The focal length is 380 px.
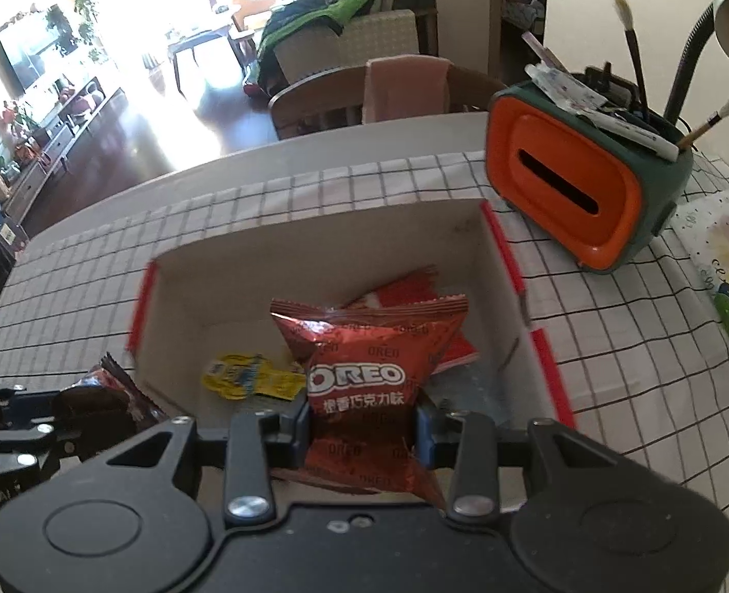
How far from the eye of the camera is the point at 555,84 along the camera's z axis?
0.301 m

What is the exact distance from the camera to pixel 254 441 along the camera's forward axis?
0.256ft

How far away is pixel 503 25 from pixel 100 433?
11.910 ft

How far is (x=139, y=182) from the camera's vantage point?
205.5 cm

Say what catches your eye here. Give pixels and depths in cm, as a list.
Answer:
- red-brown Oreo packet (366,364): 12.8 cm
- box (315,245): 29.9 cm

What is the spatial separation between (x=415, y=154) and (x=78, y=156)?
11.296 feet

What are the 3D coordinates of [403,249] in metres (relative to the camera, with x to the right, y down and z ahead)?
(0.032, -0.038, 0.309)

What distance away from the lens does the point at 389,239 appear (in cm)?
30.0

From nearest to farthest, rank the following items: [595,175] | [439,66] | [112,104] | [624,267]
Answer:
1. [595,175]
2. [624,267]
3. [439,66]
4. [112,104]

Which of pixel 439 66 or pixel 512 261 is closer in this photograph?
pixel 512 261

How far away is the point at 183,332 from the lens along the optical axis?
0.319 metres

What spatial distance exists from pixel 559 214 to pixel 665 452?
24.4 cm

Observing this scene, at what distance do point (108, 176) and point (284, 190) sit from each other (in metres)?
2.542

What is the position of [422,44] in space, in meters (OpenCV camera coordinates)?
(0.293, -1.274, 1.613)

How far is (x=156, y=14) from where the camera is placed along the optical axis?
2.848 metres

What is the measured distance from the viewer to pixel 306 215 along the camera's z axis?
1.442 feet

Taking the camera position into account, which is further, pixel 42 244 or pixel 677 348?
pixel 42 244

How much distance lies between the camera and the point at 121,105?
9.917 feet
